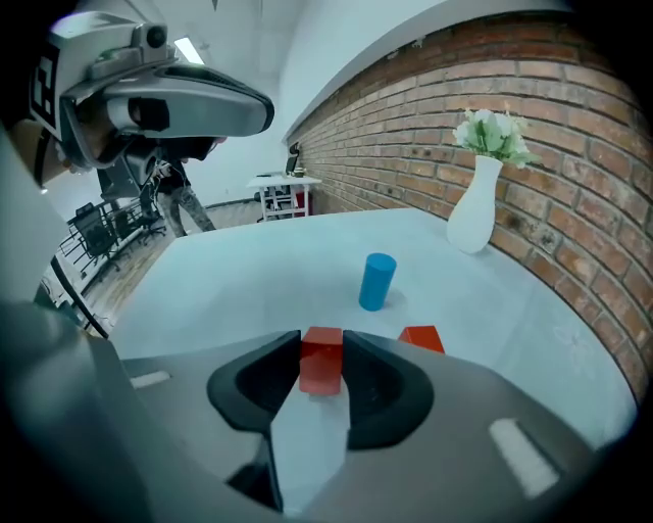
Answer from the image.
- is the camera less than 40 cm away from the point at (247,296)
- Yes
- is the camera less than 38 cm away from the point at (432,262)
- Yes
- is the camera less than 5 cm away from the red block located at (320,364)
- No
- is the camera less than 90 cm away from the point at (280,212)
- No
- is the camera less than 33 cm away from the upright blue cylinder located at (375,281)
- Yes
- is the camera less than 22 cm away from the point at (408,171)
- No
